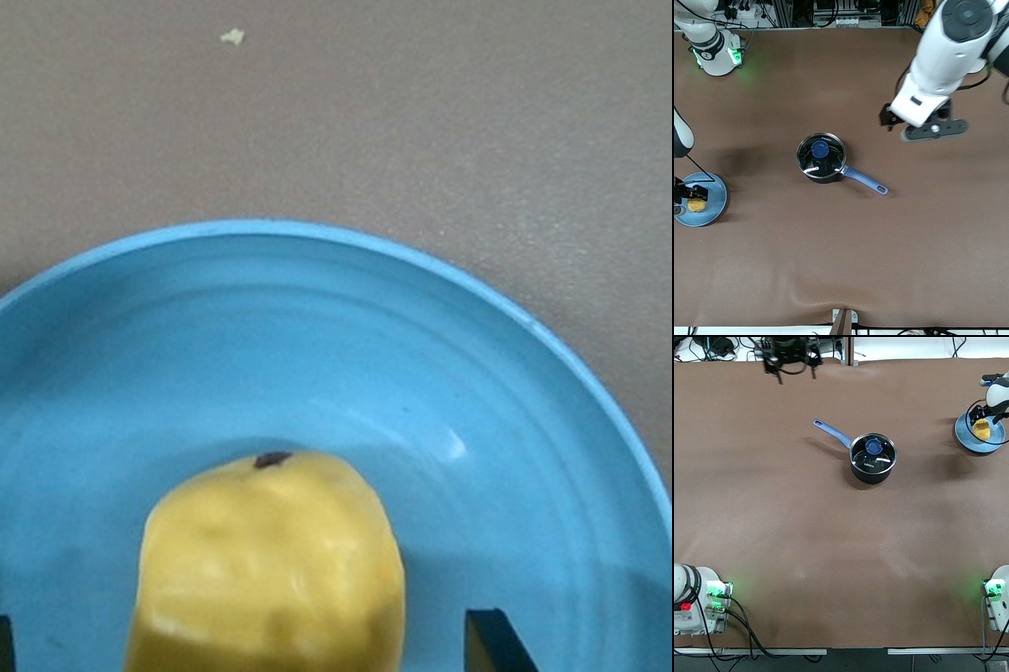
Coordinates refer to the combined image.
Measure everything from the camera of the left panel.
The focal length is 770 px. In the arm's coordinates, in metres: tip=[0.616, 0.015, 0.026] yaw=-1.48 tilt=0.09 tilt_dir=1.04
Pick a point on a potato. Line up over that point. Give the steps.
Potato: pixel (268, 662)
Going straight down, the gripper lands at: (241, 637)
Offset right in the image ≈ 0.008 m
Offset up in the image ≈ 0.004 m
Image right, in the arm's axes = (cos(yaw), sin(yaw)) = (cos(-1.48), sin(-1.48)) = (0.091, -0.996)
Image up, in the arm's axes = (-sin(yaw), cos(yaw)) = (0.996, 0.091)
Move = offset right × image right + offset up × image up = 0.008 × (0.091, -0.996) + 0.004 × (0.996, 0.091) = (0.005, -0.008) m
Target = tip + move = (0.616, 0.015) + (0.005, -0.008) = (0.621, 0.007) m
Length of the move = √(0.005² + (-0.008)²) = 0.009 m
Lined up before the move (within 0.02 m)? 0.009 < 0.02, so yes
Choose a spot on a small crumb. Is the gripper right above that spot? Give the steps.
Small crumb: pixel (230, 38)
Going straight down, the gripper lands at: (241, 637)
Offset right in the image ≈ -0.004 m
Offset up in the image ≈ 0.135 m
Image right, in the arm's axes = (cos(yaw), sin(yaw)) = (cos(-1.48), sin(-1.48)) = (0.091, -0.996)
Image up, in the arm's axes = (-sin(yaw), cos(yaw)) = (0.996, 0.091)
Move = offset right × image right + offset up × image up = -0.004 × (0.091, -0.996) + 0.135 × (0.996, 0.091) = (0.134, 0.016) m
Target = tip + move = (0.616, 0.015) + (0.134, 0.016) = (0.750, 0.031) m
Length of the move = √(0.134² + 0.016²) = 0.135 m
Lined up (within 0.02 m)? 0.135 ≥ 0.02, so no
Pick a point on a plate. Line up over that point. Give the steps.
Plate: pixel (246, 338)
Going straight down, the gripper lands at: (241, 637)
Offset right in the image ≈ 0.000 m
Offset up in the image ≈ 0.063 m
Image right, in the arm's axes = (cos(yaw), sin(yaw)) = (cos(-1.48), sin(-1.48)) = (0.091, -0.996)
Image up, in the arm's axes = (-sin(yaw), cos(yaw)) = (0.996, 0.091)
Move = offset right × image right + offset up × image up = 0.000 × (0.091, -0.996) + 0.063 × (0.996, 0.091) = (0.063, 0.006) m
Target = tip + move = (0.616, 0.015) + (0.063, 0.006) = (0.679, 0.021) m
Length of the move = √(0.063² + 0.006²) = 0.063 m
Lined up before the move (within 0.02 m)? 0.063 ≥ 0.02, so no
